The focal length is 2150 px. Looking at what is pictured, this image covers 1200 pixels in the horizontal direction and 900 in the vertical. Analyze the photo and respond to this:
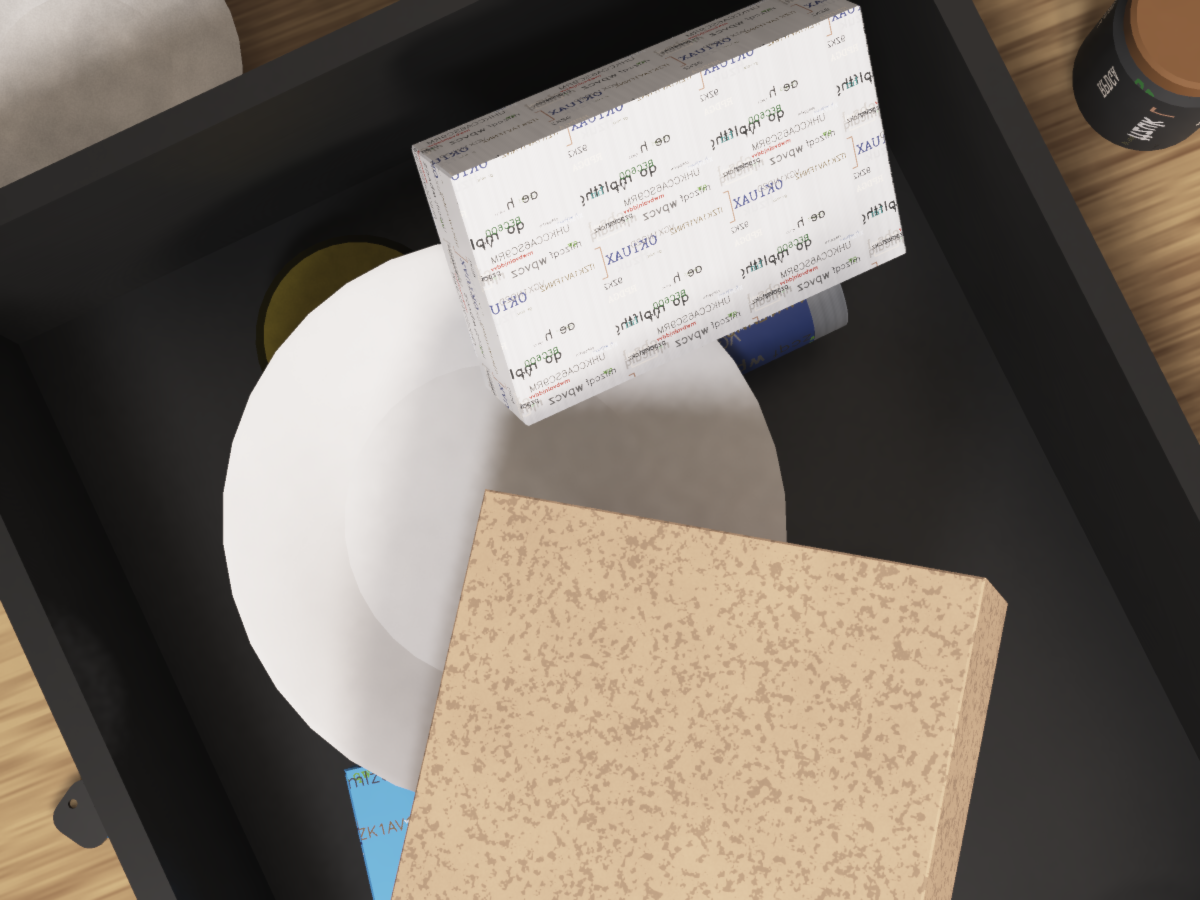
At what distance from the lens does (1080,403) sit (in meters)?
0.83

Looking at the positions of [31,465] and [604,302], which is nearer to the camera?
[604,302]

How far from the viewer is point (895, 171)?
0.93 metres

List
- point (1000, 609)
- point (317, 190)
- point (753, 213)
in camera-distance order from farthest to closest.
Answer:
point (317, 190)
point (753, 213)
point (1000, 609)

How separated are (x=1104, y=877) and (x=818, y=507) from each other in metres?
0.20

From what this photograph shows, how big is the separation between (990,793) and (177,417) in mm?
380

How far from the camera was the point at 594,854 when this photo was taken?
0.72m

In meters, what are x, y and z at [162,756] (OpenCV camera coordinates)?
(-0.167, 0.117, 0.820)

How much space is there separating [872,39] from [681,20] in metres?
0.09

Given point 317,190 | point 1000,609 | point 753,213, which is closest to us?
point 1000,609

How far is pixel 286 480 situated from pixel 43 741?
199 mm

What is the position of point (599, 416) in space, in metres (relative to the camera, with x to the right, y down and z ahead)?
(0.000, -0.013, 0.839)

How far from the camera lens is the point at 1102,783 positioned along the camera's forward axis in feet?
2.98

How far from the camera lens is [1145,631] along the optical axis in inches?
35.22

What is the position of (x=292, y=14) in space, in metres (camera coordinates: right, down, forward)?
(-0.134, -0.190, 0.941)

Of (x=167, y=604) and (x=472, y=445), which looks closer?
(x=472, y=445)

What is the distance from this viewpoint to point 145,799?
2.498 feet

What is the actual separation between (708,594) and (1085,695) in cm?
25.7

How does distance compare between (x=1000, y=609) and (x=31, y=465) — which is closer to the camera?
(x=1000, y=609)

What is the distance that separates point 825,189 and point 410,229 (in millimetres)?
212

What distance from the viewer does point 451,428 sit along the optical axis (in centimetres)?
82.5

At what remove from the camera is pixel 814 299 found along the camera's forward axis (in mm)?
854

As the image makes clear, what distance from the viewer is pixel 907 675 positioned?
0.70 m
